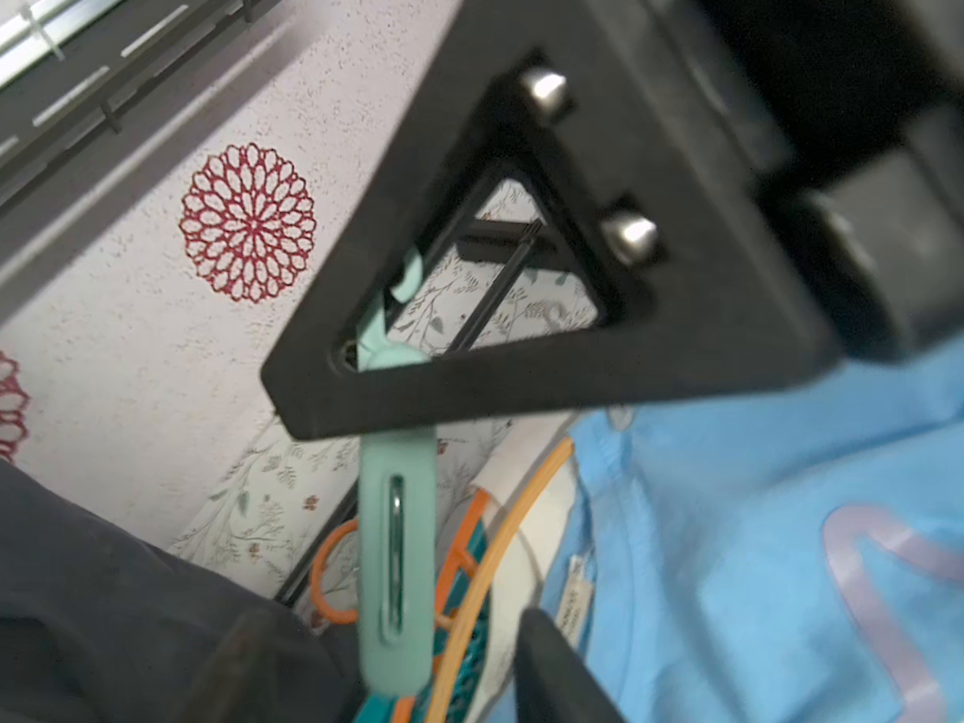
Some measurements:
In this image, how far are the gripper's fingertips from the mint green clothespin @ (396, 551)?
2.2 cm
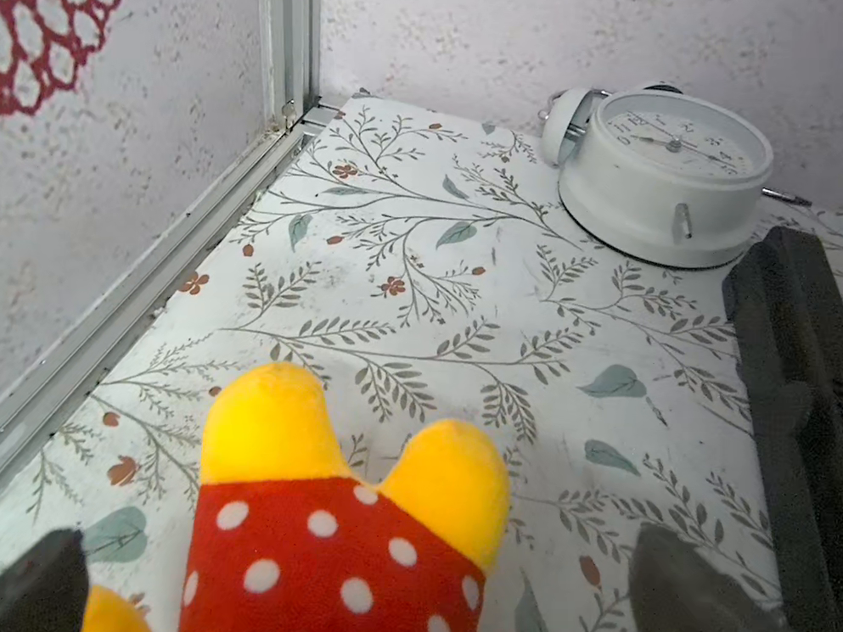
In this image, how far are the gripper's fingertips from the white alarm clock?
28.6 cm
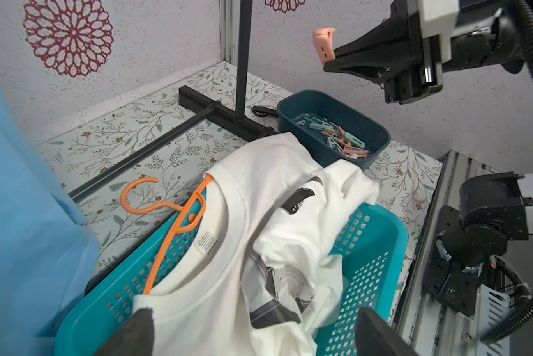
In this image, how far are the gripper's fingertips from the peach clothespin @ (324, 43)?
22.5 cm
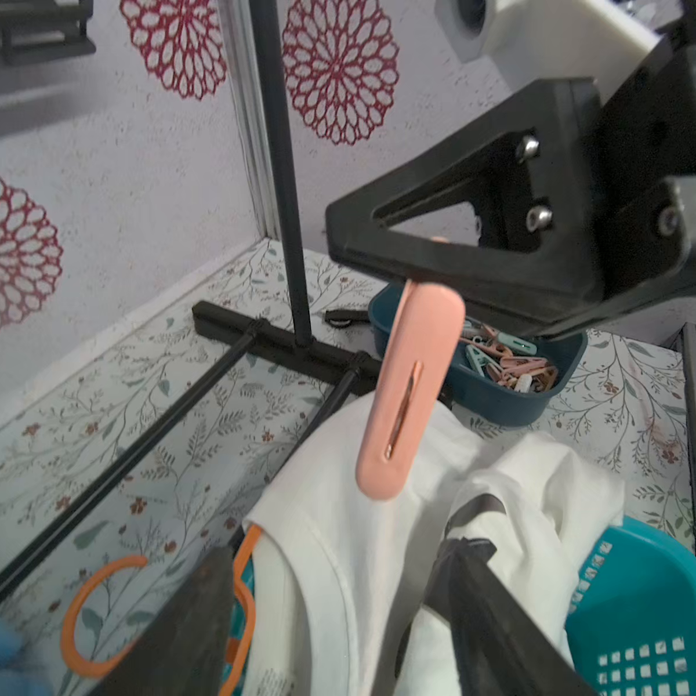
In this image, how far are the gripper's fingertips from the pink clothespin @ (411, 385)?
4.6 cm
